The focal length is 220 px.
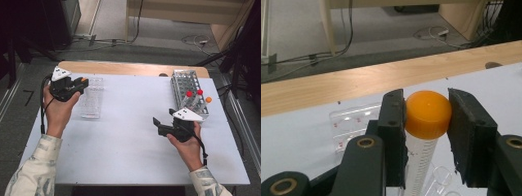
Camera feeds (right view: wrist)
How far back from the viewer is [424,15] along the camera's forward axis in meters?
2.251

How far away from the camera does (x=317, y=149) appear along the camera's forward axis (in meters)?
0.291

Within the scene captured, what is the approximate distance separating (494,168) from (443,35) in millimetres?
2020

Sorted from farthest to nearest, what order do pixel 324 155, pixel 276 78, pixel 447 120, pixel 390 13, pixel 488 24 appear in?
1. pixel 390 13
2. pixel 488 24
3. pixel 276 78
4. pixel 324 155
5. pixel 447 120

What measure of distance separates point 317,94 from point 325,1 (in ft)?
3.792

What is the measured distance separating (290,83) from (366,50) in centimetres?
132.9

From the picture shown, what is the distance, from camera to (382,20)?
2086 millimetres

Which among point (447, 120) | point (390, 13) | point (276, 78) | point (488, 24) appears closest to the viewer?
point (447, 120)

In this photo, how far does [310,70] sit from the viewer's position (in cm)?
148.6

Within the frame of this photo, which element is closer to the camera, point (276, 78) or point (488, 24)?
point (276, 78)

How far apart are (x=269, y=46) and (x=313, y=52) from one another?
31.4cm

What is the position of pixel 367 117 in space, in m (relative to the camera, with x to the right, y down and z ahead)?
(-0.025, 0.021, 0.242)

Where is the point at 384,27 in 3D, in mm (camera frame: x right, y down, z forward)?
(-60, -618, 1988)

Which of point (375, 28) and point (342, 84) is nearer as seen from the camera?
point (342, 84)

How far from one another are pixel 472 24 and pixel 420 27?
0.455m

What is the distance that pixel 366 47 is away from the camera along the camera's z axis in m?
1.728

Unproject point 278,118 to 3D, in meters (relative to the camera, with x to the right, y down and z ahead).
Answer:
(-0.160, 0.029, 0.323)

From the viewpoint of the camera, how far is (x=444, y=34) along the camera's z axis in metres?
1.978

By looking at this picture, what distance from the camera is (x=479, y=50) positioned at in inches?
21.10

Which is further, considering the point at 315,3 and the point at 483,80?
the point at 315,3

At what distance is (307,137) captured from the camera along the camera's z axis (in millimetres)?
302

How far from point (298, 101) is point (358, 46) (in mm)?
1412

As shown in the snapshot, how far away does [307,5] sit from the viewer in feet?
7.239
